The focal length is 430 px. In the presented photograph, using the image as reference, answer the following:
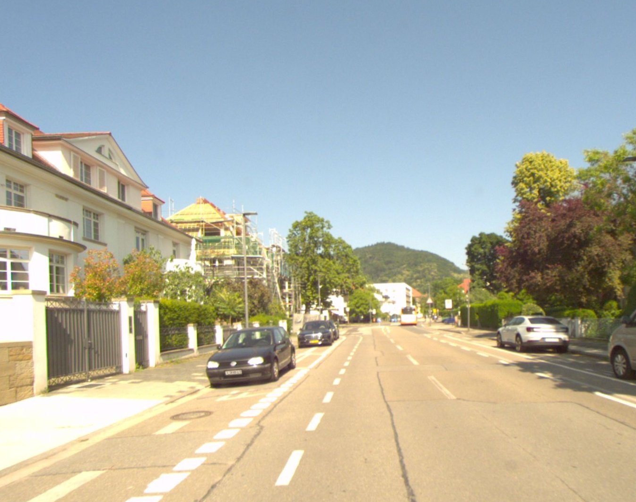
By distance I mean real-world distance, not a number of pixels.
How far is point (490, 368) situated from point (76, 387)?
1163 centimetres

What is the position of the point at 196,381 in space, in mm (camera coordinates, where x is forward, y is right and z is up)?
(12331, -3440, -3758)

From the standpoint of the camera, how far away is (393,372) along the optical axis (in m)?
12.4

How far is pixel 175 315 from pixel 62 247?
589cm

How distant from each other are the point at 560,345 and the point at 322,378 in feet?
30.5

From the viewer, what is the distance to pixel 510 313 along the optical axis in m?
32.8

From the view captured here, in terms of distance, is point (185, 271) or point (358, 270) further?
point (358, 270)

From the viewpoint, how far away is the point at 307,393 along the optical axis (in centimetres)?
944

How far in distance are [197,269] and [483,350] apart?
21.5 metres

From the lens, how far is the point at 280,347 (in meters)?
11.8

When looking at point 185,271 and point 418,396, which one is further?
point 185,271

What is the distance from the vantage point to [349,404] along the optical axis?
7945 mm

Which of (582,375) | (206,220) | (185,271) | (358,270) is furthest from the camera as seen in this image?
(358,270)

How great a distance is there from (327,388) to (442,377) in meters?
3.38

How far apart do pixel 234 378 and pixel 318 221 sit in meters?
54.6

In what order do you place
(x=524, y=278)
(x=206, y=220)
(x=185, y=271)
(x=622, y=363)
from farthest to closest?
(x=206, y=220)
(x=185, y=271)
(x=524, y=278)
(x=622, y=363)

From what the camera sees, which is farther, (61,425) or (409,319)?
(409,319)

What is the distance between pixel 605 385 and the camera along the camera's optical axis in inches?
353

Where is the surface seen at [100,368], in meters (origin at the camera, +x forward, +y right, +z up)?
(12.08, -5.86, -3.24)

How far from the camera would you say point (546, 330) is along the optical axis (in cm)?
1488

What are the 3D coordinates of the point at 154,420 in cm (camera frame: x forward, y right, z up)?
(815, -306, -321)

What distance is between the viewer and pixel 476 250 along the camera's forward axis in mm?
56599

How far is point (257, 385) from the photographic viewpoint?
37.2ft
